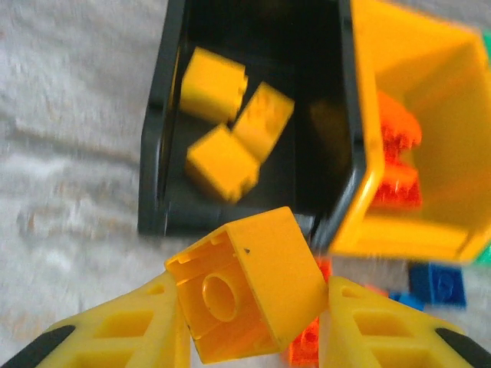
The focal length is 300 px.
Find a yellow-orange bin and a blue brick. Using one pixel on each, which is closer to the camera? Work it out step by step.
Yellow-orange bin: pixel (428, 61), depth ≈ 25.7 cm
Blue brick: pixel (437, 284), depth ≈ 22.5 cm
Depths: 22.5 < 25.7
Closer to the camera: blue brick
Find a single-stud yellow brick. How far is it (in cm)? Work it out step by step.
Pixel: (213, 86)
Edges: (201, 117), (225, 58)
Size in the image = √((225 - 201)² + (117 - 58)²) = 64 px
Actual size ≈ 4.6 cm
Depth = focal length · actual size / size in the image = 300 · 4.6 / 64 = 21.6 cm
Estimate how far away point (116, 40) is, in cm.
24.1
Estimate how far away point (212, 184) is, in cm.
19.3
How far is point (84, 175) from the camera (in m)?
0.202
